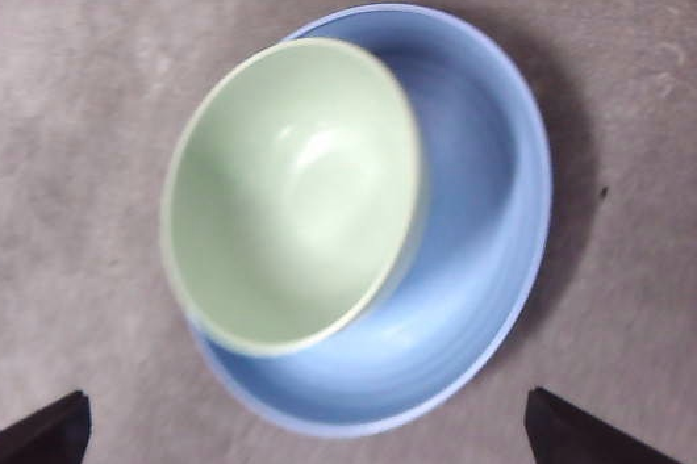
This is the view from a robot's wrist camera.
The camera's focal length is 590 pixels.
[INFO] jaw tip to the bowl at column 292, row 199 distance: 21 centimeters.
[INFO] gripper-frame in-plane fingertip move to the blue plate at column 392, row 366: Right: 4 centimeters and down: 7 centimeters.
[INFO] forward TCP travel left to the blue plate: 14 centimeters.
